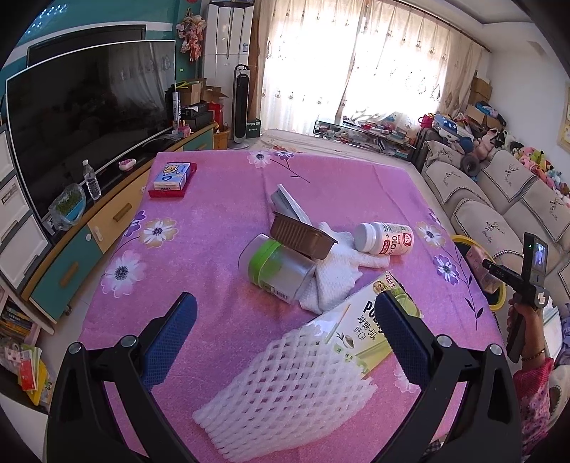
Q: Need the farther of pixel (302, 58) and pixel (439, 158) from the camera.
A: Pixel (302, 58).
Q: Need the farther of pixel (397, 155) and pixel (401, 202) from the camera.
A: Pixel (397, 155).
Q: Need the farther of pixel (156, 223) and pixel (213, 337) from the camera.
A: Pixel (156, 223).
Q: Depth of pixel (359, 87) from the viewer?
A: About 2.17 m.
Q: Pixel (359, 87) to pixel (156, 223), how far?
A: About 2.87 m.
